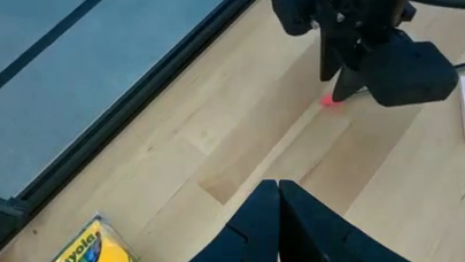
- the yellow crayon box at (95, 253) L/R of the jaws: left
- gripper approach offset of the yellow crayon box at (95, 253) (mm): 173
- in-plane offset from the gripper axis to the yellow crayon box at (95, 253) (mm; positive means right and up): (-140, -152)
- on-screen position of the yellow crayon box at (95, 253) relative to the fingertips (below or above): below
